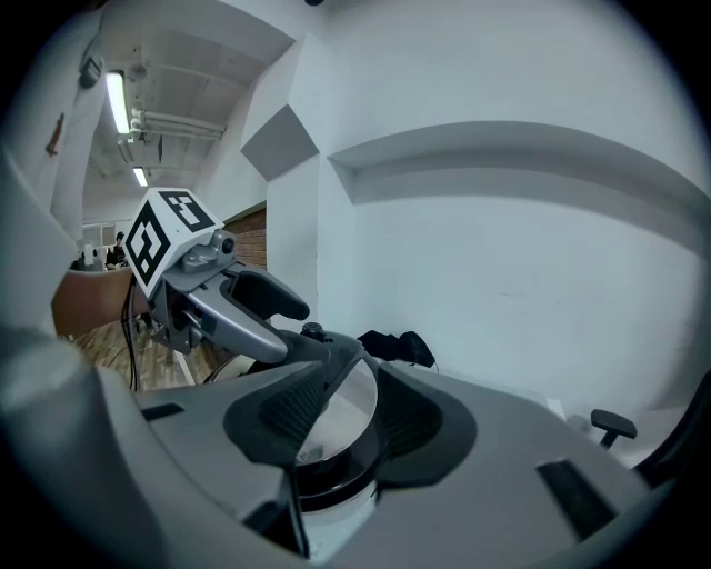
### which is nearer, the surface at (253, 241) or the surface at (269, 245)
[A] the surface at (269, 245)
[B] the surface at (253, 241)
A

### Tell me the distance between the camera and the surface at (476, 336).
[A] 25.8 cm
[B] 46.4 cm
B

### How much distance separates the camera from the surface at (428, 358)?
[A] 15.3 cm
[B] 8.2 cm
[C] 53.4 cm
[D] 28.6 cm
C

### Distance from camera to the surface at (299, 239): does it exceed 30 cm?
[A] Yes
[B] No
A

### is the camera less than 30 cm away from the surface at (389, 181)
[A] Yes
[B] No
B

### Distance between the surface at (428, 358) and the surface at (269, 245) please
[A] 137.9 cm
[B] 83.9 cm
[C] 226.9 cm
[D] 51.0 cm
B

